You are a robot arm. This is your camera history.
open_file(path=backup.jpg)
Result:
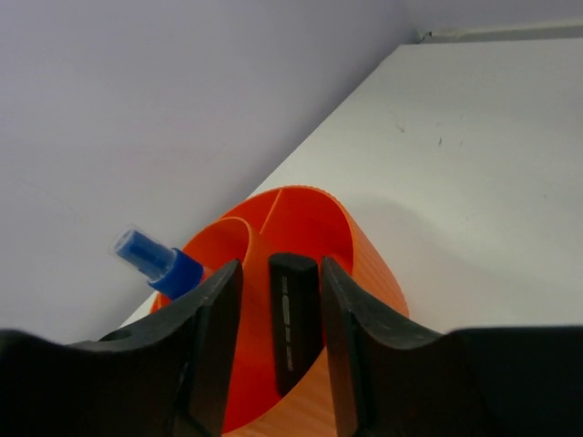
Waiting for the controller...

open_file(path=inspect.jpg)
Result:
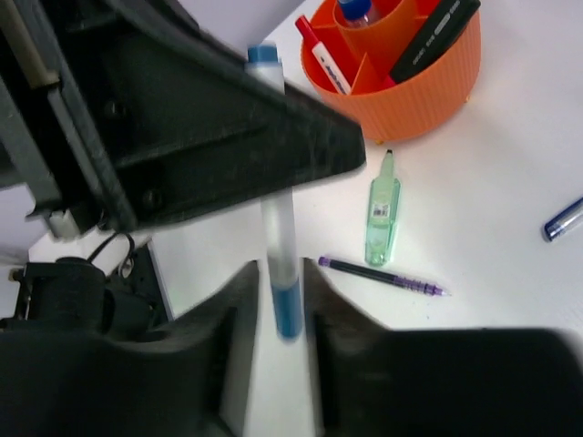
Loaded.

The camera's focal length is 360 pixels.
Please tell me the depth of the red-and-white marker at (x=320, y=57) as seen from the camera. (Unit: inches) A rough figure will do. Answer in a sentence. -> That's 13 in.
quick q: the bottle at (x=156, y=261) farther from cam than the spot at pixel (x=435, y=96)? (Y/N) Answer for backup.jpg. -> N.
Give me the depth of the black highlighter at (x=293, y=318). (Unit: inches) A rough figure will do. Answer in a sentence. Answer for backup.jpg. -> It's about 6 in away.
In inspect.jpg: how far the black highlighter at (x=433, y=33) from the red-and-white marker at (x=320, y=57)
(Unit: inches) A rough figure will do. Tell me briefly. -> Around 4 in, point to point.
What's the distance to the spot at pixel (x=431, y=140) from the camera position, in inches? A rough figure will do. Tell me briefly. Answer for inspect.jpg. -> Roughly 13 in.
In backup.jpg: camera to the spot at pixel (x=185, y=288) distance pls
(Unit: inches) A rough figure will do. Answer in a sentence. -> It's about 7 in away.
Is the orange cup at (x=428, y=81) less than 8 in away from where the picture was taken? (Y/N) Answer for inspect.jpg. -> N.
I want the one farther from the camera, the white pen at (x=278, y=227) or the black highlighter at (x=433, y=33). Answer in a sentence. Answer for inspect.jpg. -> The black highlighter is further.
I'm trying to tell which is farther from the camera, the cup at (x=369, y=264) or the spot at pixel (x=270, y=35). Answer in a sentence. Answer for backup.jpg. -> The spot at pixel (x=270, y=35) is the more distant one.
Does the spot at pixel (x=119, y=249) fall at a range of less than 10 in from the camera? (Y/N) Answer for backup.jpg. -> Y.
